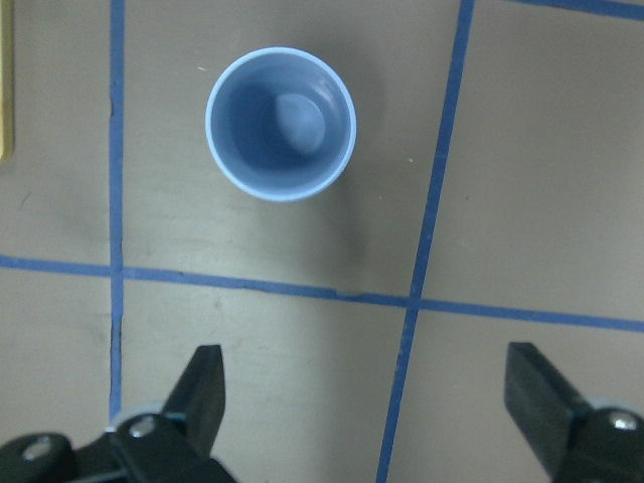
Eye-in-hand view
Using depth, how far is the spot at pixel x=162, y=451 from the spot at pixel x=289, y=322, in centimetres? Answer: 29.6 centimetres
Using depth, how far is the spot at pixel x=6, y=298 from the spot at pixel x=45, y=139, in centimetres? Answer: 13.4 centimetres
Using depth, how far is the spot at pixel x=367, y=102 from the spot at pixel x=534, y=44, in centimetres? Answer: 12.5 centimetres
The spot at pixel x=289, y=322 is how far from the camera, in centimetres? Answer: 38.5 centimetres
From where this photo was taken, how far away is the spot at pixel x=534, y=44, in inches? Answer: 13.2 inches
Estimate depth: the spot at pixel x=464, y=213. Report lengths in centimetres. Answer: 36.5 centimetres
